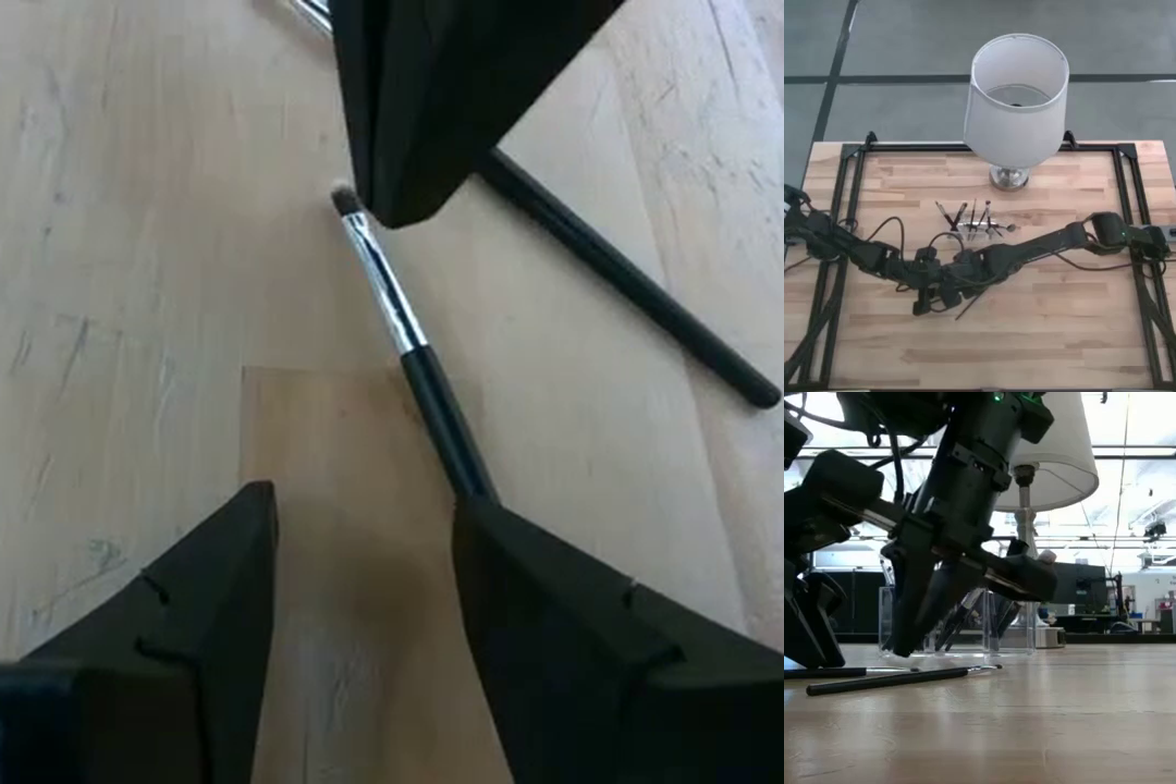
If you stretched a string from the metallic ferrule at (402, 345) straight to the spot at pixel (743, 371), how long would it be?
(1) 11 centimetres
(2) 17 centimetres
(3) 7 centimetres
3
Say the depth of the metallic ferrule at (402, 345).
(1) 1 centimetre
(2) 13 centimetres
(3) 6 centimetres
(4) 3 centimetres
2
At what distance from the camera does the spot at pixel (308, 430) appear?
(1) 4 centimetres
(2) 2 centimetres
(3) 12 centimetres
(4) 7 centimetres
3
From the camera's point of view, is the spot at pixel (743, 371) more than 20 centimetres away?
(1) Yes
(2) No
2
Which one is farther, camera-wise: the spot at pixel (253, 626) or the spot at pixel (675, 569)?
(1) the spot at pixel (675, 569)
(2) the spot at pixel (253, 626)
1
